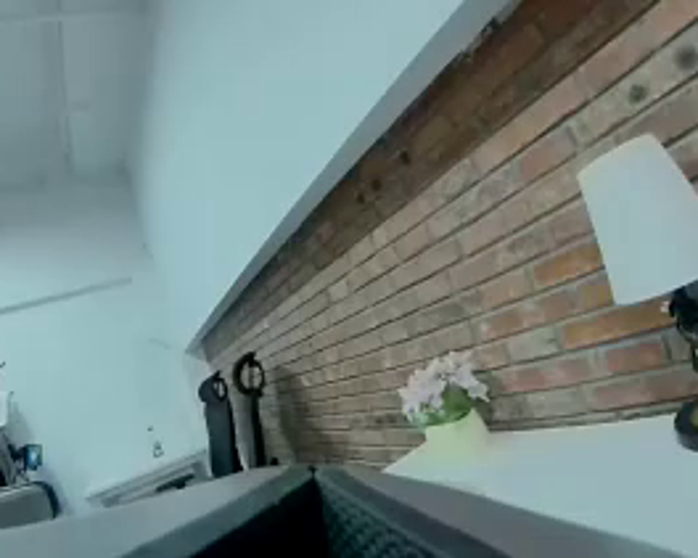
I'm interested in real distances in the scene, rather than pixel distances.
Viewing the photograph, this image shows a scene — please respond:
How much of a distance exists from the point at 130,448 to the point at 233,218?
81.61 inches

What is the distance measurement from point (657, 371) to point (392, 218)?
634 millimetres

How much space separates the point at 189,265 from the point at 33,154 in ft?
6.157

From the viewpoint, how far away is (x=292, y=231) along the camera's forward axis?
1.251 m

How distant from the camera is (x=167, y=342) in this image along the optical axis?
287.6cm

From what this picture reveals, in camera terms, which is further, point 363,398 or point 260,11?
point 363,398

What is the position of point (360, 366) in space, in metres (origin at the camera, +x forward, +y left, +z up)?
(1.226, -0.039, -0.271)

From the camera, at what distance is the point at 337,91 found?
2.600ft

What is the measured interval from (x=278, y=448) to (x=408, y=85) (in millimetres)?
1933

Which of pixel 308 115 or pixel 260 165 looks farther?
pixel 260 165

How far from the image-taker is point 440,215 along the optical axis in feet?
2.774

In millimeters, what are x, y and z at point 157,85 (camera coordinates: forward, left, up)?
(1863, 1011, 1044)

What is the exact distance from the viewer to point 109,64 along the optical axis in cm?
214.1

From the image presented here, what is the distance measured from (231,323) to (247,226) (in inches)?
40.22

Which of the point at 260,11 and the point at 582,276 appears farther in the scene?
the point at 260,11

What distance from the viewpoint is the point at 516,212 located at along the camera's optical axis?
70.2 cm

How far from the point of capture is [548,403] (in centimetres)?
72.9

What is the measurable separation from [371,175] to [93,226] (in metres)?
2.934

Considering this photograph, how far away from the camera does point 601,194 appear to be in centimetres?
45.9

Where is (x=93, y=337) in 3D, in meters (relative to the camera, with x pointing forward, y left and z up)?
(2.623, 1.905, -0.446)

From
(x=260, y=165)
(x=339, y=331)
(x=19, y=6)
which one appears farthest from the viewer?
(x=19, y=6)

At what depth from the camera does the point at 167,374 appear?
278.0 cm

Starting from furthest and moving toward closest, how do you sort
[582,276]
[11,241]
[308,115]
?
[11,241], [308,115], [582,276]
